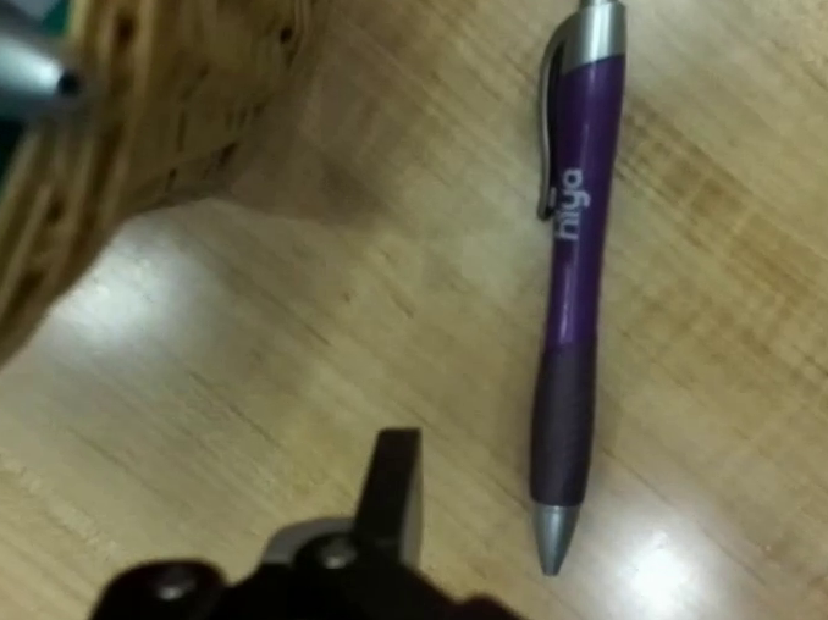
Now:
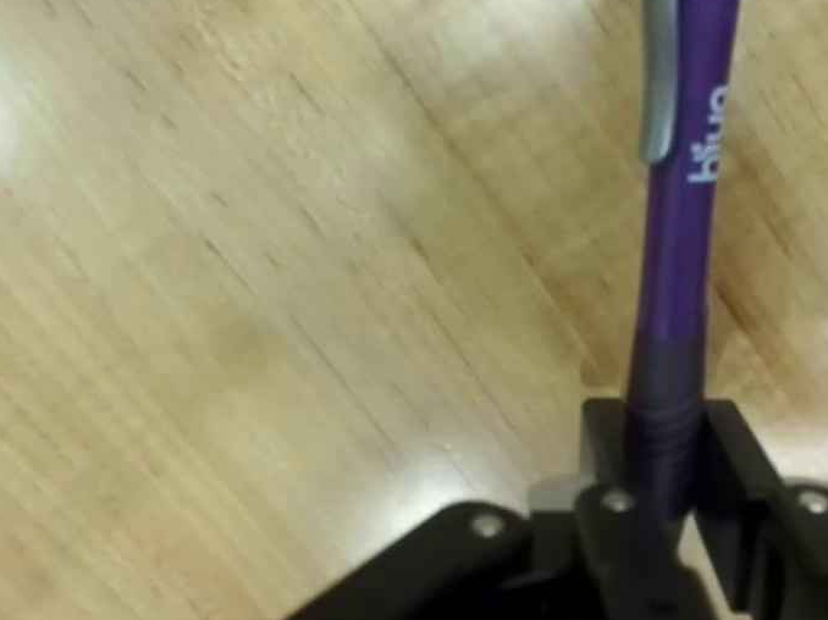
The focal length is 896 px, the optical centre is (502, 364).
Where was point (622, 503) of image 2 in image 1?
on the gripper
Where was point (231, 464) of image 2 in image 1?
out of view
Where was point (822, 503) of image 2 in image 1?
on the gripper
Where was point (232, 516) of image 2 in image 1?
out of view
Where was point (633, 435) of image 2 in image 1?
on the gripper
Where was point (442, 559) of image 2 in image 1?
on the gripper
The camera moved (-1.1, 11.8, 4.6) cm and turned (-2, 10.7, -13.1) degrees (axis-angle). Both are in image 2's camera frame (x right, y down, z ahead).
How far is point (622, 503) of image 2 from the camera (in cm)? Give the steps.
In image 1: it moves with the camera, so can't triangulate
Depth by eye ~ 12.6 cm
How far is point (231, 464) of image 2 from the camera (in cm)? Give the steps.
In image 1: out of view, so can't triangulate
Depth by eye ~ 20.3 cm
